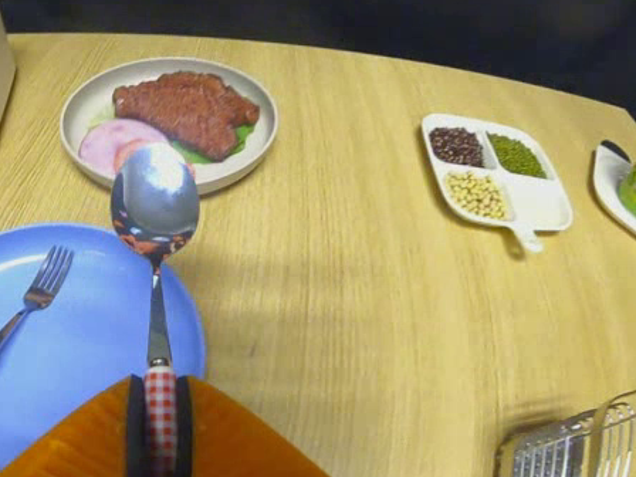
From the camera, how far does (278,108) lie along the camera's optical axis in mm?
486

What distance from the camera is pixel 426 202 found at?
0.429 metres

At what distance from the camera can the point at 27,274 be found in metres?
0.285

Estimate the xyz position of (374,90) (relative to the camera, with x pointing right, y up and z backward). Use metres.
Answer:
(0.078, 0.201, -0.543)

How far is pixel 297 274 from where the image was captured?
1.159 feet

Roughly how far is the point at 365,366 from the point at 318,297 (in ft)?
0.227

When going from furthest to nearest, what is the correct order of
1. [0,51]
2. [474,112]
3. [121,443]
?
[474,112], [0,51], [121,443]

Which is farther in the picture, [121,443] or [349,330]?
[349,330]

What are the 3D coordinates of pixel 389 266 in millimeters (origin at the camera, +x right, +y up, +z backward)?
(59, -26, -374)

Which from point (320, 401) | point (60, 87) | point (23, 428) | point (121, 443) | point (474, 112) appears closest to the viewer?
point (121, 443)

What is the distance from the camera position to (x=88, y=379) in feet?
0.843

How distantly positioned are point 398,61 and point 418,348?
451 millimetres

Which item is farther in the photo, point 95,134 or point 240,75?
point 240,75

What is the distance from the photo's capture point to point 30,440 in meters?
0.219

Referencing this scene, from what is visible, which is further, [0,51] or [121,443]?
[0,51]

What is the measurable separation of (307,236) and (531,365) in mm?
227

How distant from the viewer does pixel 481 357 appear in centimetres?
33.4

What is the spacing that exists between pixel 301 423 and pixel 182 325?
0.355ft

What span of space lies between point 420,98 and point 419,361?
36.8cm

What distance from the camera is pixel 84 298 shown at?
0.290 metres

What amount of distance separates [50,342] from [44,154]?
22.9 cm

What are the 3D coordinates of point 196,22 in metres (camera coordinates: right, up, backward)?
(-0.162, 0.370, -0.608)

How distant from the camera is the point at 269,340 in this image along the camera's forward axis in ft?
1.033
